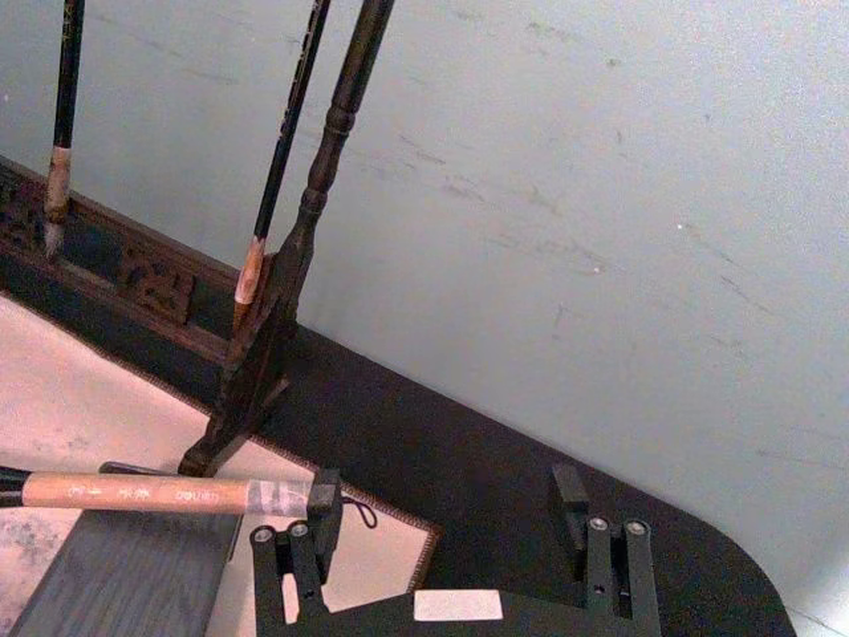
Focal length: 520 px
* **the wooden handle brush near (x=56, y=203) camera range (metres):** 0.285
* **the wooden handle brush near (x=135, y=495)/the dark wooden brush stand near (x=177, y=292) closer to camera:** wooden handle brush
